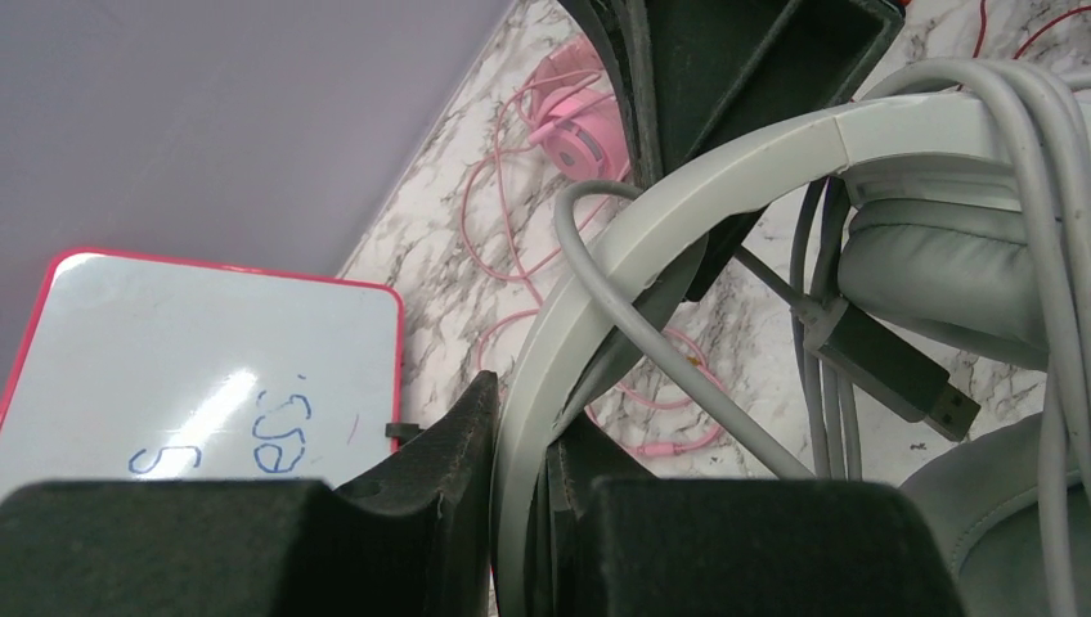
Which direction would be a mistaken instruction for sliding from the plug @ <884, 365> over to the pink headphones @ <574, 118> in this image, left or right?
right
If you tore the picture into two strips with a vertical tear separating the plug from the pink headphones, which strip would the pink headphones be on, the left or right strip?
left
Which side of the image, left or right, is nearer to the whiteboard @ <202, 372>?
left
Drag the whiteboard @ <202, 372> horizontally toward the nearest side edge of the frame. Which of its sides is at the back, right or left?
right
